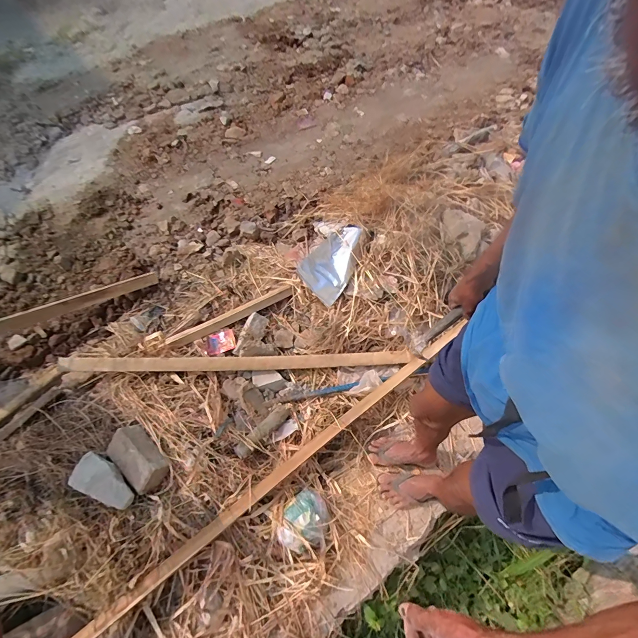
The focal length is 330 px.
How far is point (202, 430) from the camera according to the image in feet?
3.794

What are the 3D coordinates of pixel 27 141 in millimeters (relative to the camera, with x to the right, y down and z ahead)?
(-1769, -1075, 2024)

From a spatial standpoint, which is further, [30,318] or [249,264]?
[249,264]

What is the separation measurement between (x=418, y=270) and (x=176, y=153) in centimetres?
191.2

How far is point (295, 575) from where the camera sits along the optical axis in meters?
1.030

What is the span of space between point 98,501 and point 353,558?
2.723 ft

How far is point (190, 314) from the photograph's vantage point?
1.591 m

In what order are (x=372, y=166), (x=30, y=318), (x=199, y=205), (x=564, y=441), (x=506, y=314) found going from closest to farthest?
(x=564, y=441) → (x=506, y=314) → (x=30, y=318) → (x=199, y=205) → (x=372, y=166)

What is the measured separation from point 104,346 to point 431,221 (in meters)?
1.699

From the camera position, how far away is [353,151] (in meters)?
2.374

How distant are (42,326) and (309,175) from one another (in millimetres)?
1696

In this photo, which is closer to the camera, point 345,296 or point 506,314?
point 506,314

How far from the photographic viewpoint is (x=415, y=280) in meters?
1.482

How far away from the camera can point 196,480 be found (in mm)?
1089

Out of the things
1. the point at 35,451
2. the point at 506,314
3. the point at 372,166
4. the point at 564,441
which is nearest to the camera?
the point at 564,441

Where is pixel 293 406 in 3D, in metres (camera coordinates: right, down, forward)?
(-0.101, 0.344, 1.308)

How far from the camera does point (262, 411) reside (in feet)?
4.199

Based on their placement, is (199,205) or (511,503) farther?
(199,205)

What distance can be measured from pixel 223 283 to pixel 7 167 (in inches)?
60.20

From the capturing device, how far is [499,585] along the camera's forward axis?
139.9 cm

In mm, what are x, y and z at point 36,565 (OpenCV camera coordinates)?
(-804, 702, 949)

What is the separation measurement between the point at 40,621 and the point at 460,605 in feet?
4.974

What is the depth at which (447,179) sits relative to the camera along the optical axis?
196.0 centimetres
